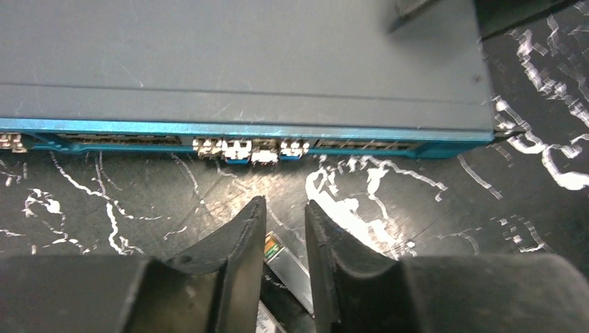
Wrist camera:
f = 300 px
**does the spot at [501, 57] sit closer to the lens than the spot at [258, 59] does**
no

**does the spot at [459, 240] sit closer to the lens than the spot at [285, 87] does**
no

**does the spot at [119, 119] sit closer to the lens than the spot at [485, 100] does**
yes

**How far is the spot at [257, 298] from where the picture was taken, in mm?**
roughly 116 millimeters

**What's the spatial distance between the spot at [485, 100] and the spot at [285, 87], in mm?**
roughly 109 millimeters

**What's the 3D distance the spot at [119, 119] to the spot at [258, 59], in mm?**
roughly 71 millimeters

